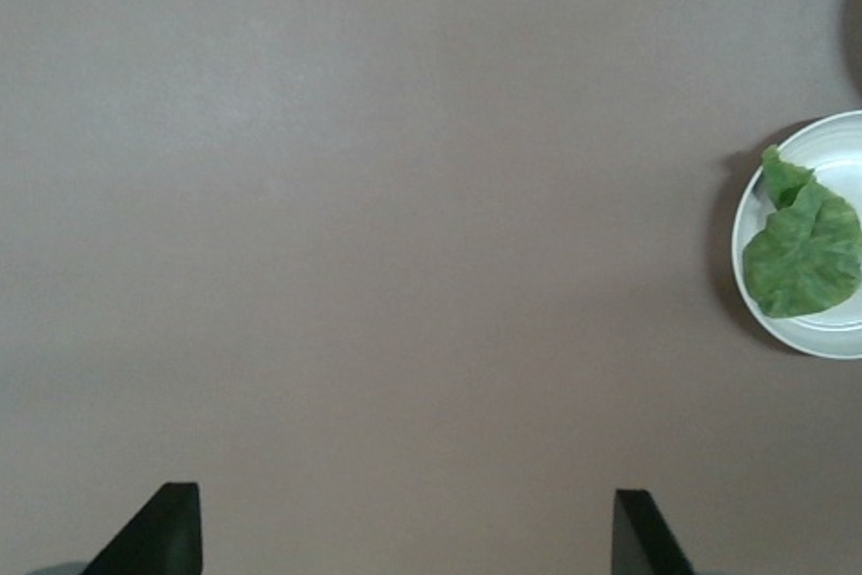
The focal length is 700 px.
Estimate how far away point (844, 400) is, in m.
0.60
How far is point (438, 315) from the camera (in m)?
0.59
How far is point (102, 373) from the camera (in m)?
0.62
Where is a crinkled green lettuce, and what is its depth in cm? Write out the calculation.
Position in the image: (801, 261)
Edges: (799, 315), (808, 171)
Apparent size = sqrt((808 - 799)^2 + (315 - 171)^2) = 144 px
Physical size ≈ 11.8 cm
Depth = focal length * physical size / apparent size = 700 * 11.8 / 144 = 57.4 cm
